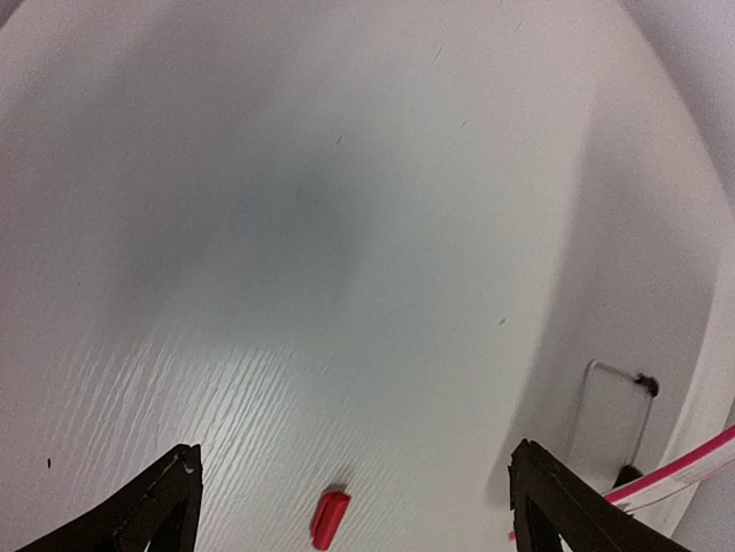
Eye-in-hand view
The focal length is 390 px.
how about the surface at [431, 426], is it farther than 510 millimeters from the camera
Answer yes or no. no
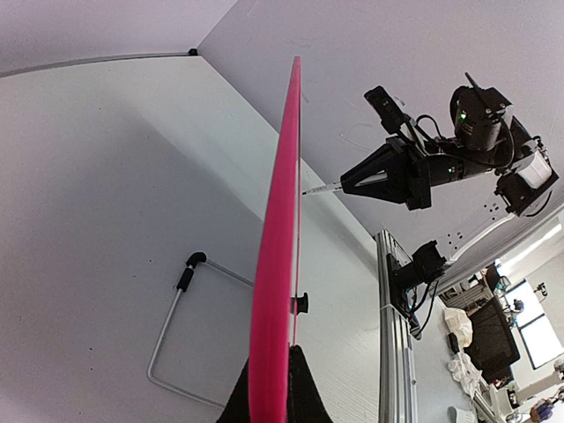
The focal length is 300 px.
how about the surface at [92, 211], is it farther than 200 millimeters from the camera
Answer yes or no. yes
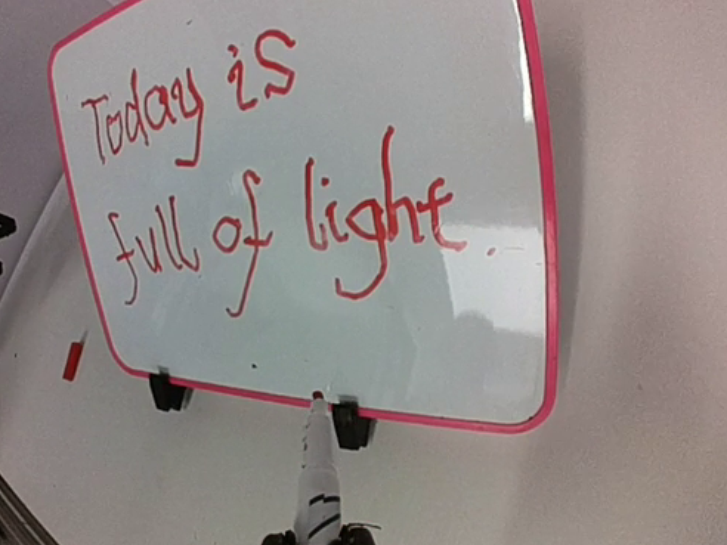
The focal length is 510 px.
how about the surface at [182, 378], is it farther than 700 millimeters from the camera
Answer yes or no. no
